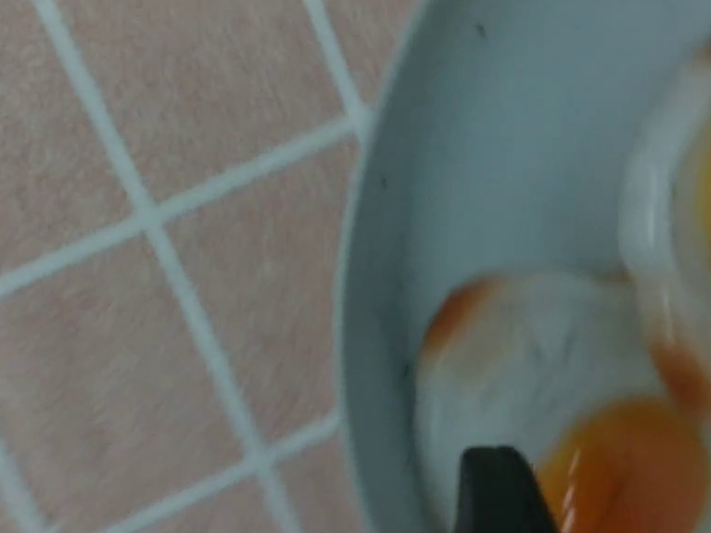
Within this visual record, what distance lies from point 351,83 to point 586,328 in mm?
68

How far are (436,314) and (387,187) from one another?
26 millimetres

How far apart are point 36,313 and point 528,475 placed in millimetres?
89

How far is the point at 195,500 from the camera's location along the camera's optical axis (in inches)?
6.23

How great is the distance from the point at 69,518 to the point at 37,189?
61mm

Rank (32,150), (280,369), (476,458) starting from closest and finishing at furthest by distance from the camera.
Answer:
(476,458) → (32,150) → (280,369)

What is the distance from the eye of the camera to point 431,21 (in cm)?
15.4

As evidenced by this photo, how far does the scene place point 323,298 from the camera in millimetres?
161

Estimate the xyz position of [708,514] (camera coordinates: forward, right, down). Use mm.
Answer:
(189, 77, 55)

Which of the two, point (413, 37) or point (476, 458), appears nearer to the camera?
point (476, 458)

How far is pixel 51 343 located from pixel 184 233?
0.031m

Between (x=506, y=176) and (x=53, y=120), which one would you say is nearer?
(x=53, y=120)

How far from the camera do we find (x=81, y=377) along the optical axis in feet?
0.485

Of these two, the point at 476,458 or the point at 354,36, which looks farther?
the point at 354,36

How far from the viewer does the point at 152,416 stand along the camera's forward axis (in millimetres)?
153

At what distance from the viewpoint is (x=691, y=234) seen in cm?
17.7

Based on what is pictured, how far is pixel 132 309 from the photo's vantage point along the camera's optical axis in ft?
0.489

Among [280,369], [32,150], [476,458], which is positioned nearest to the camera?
[476,458]

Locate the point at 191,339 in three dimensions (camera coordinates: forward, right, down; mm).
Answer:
(153, -30, 14)

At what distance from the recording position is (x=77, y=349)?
5.78 inches

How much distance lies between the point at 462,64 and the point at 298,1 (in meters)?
0.032

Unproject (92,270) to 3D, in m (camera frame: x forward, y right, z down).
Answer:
(0.146, -0.046, 0.001)

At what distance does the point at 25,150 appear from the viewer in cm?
13.9
